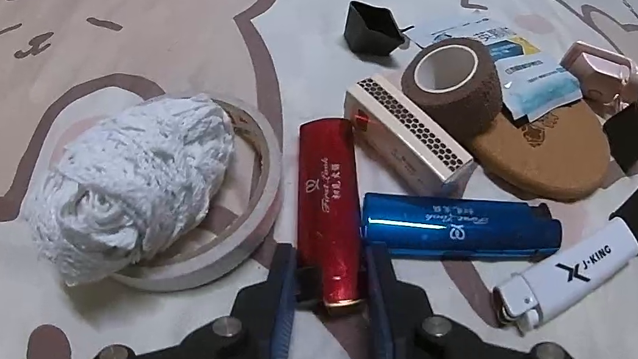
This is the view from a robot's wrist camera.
Input: From the viewpoint of someone looking back toward the camera, is the brown tape roll on their left or right?
Output: Left.
Input: Would a hand coming straight in from the right edge of the frame pass the brown tape roll's horizontal position before reaching the red lighter at 330,209's?
Output: Yes.
Input: Which half of the picture (right or left) would you mask so that the white lighter at 568,273 stays visible?
Output: Left.
Input: In standard image pixel coordinates, would the check x(the white lighter at 568,273) < x(the red lighter at 330,209) pass?
Output: No.
